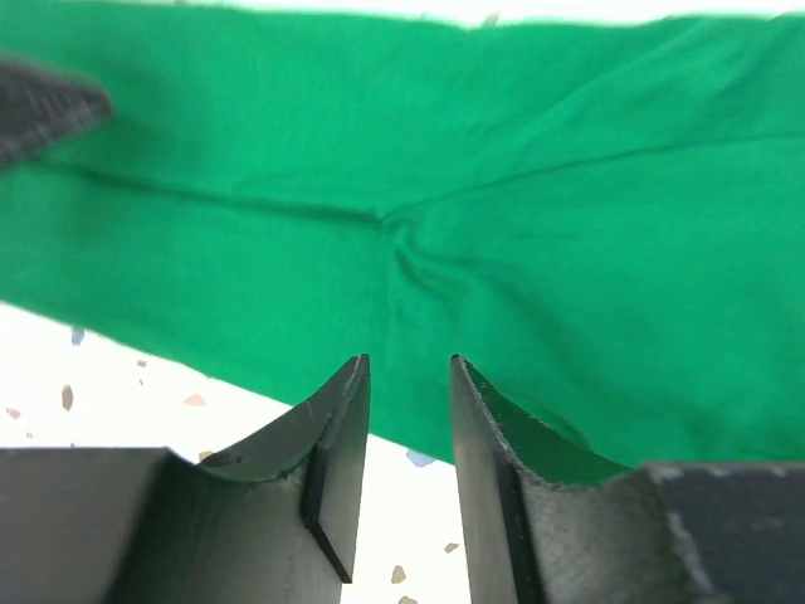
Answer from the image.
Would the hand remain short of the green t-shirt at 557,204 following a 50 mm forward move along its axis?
Yes.

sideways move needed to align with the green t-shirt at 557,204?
6.4 cm to the right.

